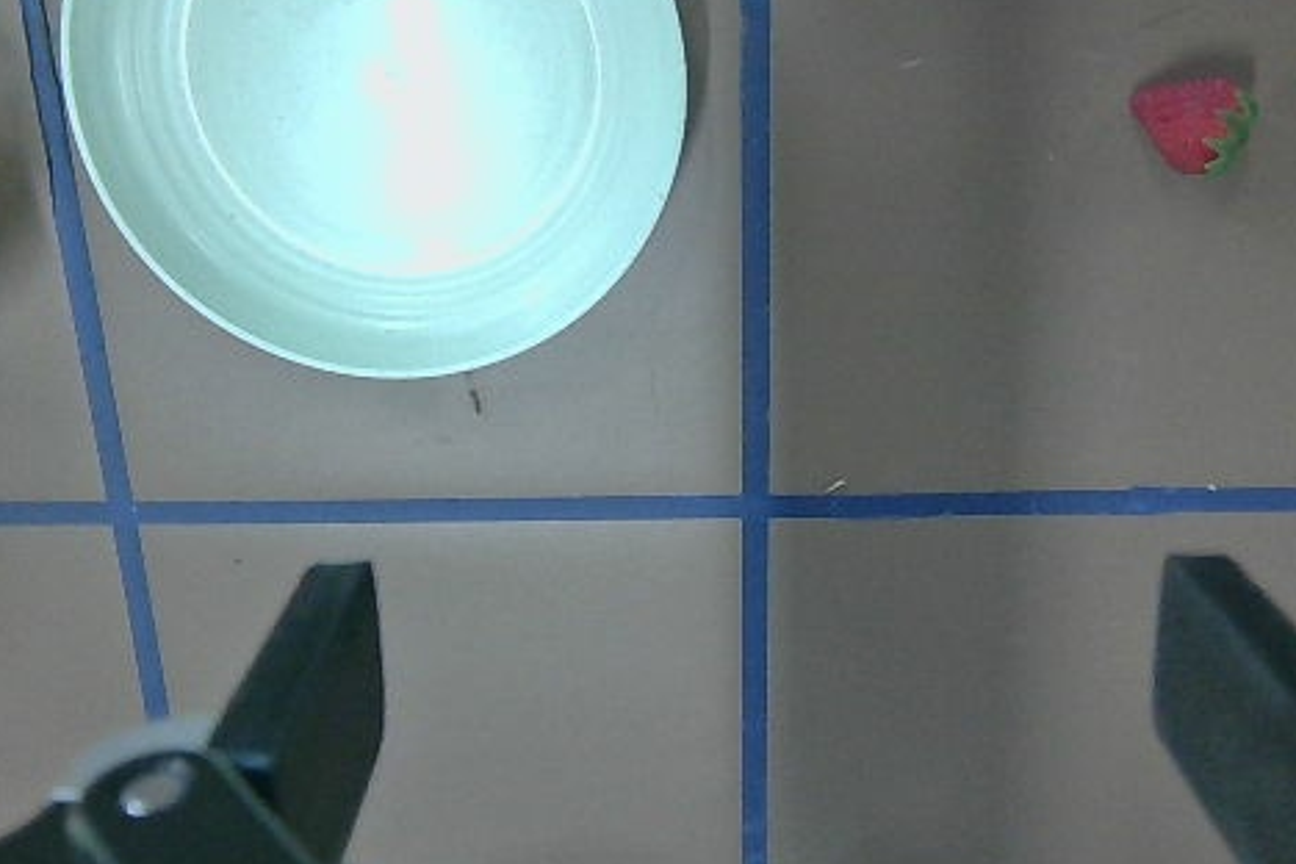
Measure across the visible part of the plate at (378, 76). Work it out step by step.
Real size ≈ 19.4 cm
Edge pixels: (62, 63), (682, 63)
Size in pixels = 682 - 62 = 620 px
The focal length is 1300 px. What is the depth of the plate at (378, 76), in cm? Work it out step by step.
Depth = focal length * real size / size in pixels = 1300 * 19.4 / 620 = 40.7 cm
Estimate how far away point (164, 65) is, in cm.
41.9
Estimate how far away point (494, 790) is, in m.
0.527
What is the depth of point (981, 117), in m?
0.430
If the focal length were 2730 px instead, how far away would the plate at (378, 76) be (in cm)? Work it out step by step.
Depth = focal length * real size / size in pixels = 2730 * 19.4 / 620 = 85.4 cm
